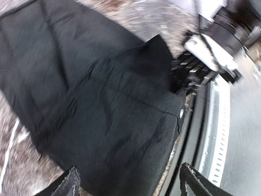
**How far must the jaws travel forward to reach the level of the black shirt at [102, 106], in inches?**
about 4.2 in

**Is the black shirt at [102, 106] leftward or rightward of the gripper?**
left

